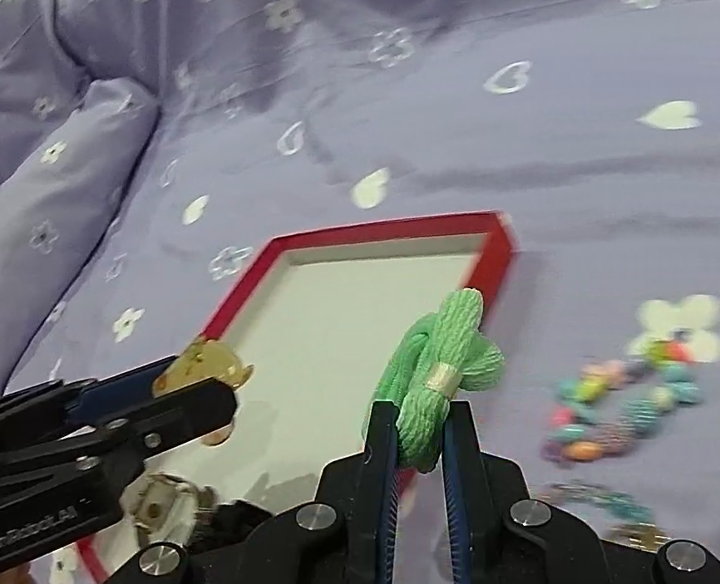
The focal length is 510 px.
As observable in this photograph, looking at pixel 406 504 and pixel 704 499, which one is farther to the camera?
pixel 406 504

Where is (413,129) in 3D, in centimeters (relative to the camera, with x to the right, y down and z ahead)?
(4.3, -13.5, 40.7)

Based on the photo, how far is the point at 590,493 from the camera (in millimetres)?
168

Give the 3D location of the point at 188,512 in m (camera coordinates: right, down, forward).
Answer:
(-0.109, 0.135, 0.284)

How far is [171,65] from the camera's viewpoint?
2.177 feet

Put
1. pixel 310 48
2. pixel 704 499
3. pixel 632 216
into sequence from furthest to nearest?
pixel 310 48, pixel 632 216, pixel 704 499

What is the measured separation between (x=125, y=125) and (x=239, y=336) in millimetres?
518

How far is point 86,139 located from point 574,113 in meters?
0.687

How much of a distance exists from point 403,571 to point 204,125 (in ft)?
1.989

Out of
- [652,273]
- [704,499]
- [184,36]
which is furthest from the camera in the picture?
[184,36]

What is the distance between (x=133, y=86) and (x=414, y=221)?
648 millimetres

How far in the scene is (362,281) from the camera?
1.135ft

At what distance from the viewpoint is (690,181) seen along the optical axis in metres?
0.224

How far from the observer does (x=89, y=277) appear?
0.642 metres

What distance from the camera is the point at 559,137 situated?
0.301m

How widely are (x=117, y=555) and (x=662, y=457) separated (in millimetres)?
326

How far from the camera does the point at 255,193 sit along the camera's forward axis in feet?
1.654

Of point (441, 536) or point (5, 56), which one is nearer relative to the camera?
point (441, 536)

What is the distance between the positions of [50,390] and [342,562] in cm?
18.8

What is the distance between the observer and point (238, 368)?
202mm

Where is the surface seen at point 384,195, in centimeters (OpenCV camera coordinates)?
(1.9, -7.7, 40.2)

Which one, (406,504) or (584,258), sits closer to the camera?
(406,504)

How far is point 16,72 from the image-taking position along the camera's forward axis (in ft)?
2.432
